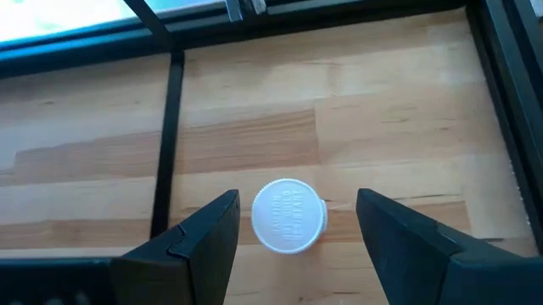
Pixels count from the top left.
### In terms of depth, which comes first from the camera: point <99, 110> or the white-capped bottle at pixel <289, 214>?
The white-capped bottle at pixel <289, 214>.

### does point <147, 231> sit closer to the lens than point <501, 216> does
Reply YES or NO.
NO.

### Is point <230, 288> nearer to the camera than point <160, 132>, or the other way round?
Point <230, 288>.

### How far is point <206, 268> from where the picture was taken? No need to be exact.
7 cm.

